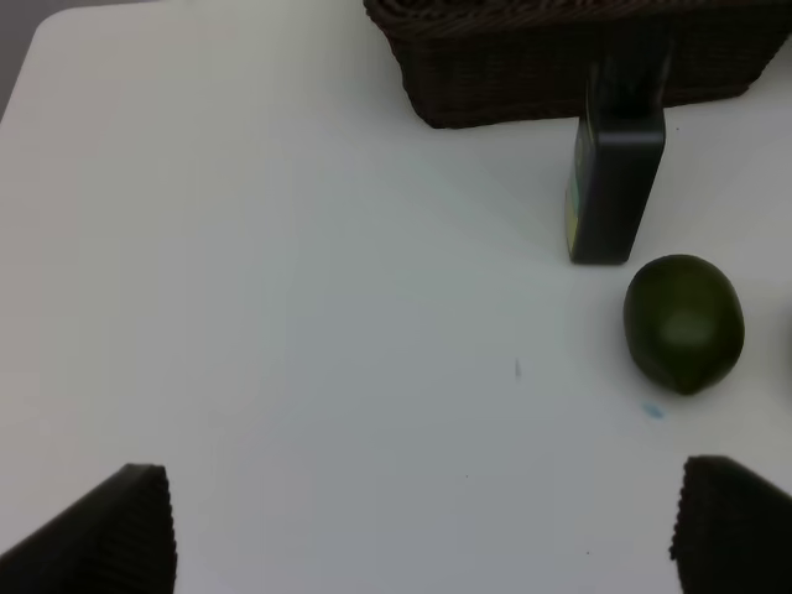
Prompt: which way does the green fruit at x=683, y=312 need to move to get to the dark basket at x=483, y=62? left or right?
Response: left

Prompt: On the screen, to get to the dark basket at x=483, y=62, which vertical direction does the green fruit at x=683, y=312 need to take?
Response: up

